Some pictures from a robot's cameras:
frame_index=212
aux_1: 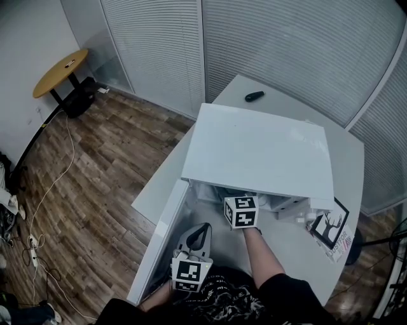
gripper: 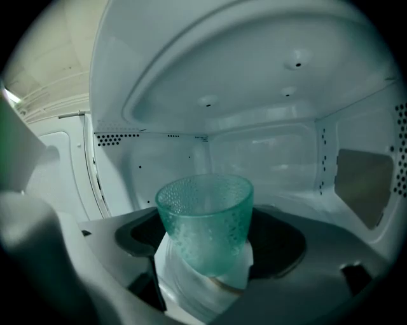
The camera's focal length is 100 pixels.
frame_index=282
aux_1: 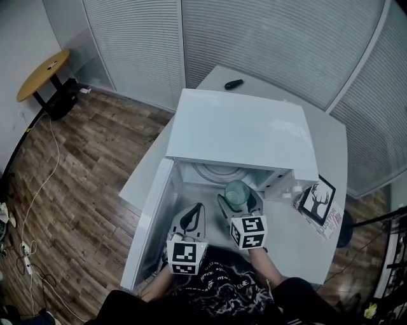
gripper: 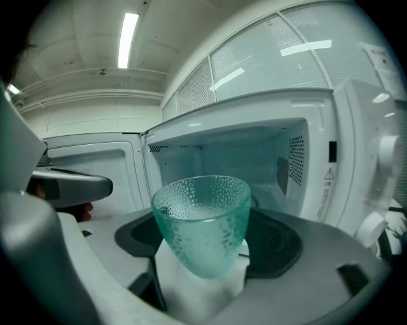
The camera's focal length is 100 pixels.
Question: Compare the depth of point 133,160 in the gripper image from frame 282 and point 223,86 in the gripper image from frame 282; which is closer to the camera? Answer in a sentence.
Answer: The nearer one is point 133,160 in the gripper image from frame 282.

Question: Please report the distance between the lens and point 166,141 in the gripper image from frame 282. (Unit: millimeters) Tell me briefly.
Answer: Roughly 202 millimetres.

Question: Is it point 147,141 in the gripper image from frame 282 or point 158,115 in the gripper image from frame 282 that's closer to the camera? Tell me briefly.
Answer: point 147,141 in the gripper image from frame 282

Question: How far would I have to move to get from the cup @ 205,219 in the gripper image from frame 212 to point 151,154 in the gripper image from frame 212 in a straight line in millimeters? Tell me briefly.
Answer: Roughly 150 millimetres.

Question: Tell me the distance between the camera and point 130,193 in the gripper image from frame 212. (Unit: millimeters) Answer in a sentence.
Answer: The depth is 116 millimetres.

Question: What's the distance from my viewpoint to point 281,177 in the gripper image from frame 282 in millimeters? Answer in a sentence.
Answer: That's 188 millimetres.

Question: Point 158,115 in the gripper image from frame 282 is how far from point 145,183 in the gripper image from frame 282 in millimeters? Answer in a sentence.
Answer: The distance is about 3173 millimetres.

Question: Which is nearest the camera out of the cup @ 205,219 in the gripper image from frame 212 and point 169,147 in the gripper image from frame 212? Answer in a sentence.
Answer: The cup @ 205,219 in the gripper image from frame 212 is closer.

